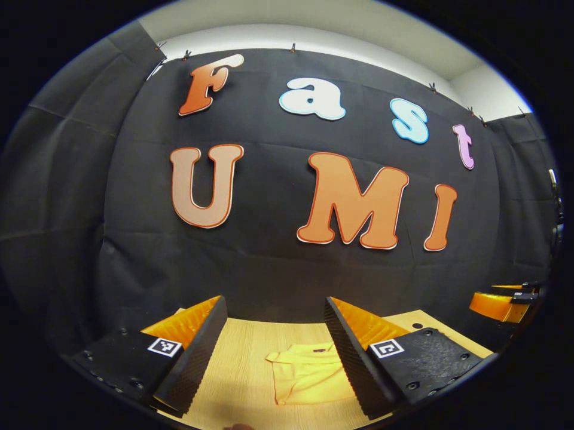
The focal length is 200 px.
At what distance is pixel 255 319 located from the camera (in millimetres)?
634

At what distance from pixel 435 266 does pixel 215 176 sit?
3.186ft

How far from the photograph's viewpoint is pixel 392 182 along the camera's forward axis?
0.589 m

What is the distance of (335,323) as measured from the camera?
11.1 cm

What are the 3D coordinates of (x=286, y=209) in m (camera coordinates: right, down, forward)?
(-0.001, -0.021, 0.623)

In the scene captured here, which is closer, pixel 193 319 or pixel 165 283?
pixel 193 319

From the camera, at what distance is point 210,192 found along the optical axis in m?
0.629

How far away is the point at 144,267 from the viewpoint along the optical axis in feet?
1.894

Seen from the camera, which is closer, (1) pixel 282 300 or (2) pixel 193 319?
(2) pixel 193 319

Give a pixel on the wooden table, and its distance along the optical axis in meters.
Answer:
(244, 359), 0.397 meters

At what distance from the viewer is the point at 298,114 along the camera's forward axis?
597 mm

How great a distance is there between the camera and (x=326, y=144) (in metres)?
0.605

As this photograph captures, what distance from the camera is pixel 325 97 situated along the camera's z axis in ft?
1.914

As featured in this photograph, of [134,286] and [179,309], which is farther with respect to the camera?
[179,309]

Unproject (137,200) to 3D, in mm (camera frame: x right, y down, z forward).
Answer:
(-572, -69, 567)

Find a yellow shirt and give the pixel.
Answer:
(307, 373)

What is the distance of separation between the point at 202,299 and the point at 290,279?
14.42 inches

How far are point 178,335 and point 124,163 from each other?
79.7 centimetres

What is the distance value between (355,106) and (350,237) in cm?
55.4
